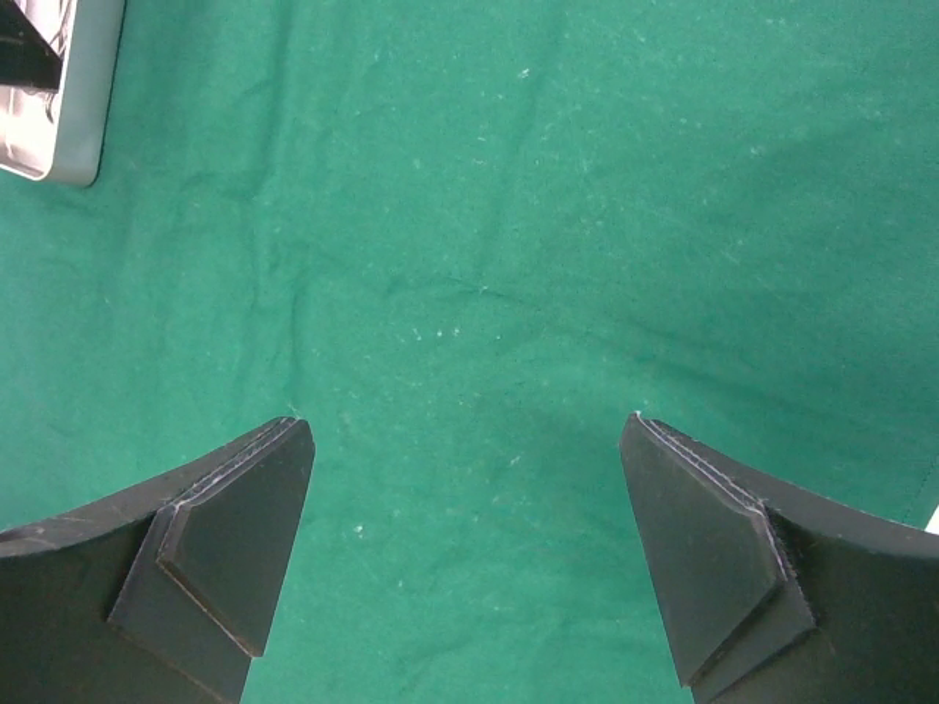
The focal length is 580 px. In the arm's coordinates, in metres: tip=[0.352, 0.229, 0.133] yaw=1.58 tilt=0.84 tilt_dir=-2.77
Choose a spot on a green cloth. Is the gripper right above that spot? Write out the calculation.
Green cloth: at (461, 233)
Spot straight below the gripper: (559, 366)
Offset right in the picture ≈ -0.048 m
Offset up in the picture ≈ 0.061 m
Picture right, in the arm's axes = (cos(yaw), sin(yaw)) = (cos(1.58), sin(1.58)) = (-0.009, 1.000)
Picture up, in the arm's axes = (-sin(yaw), cos(yaw)) = (-1.000, -0.009)
Move = offset right × picture right + offset up × picture up = -0.048 × (-0.009, 1.000) + 0.061 × (-1.000, -0.009) = (-0.061, -0.049) m
New position = tip + move = (0.352, 0.229) + (-0.061, -0.049) = (0.291, 0.180) m
Length of the move = √((-0.061)² + (-0.049)²) = 0.078 m
Lined up (within 0.02 m)? 0.078 ≥ 0.02, so no
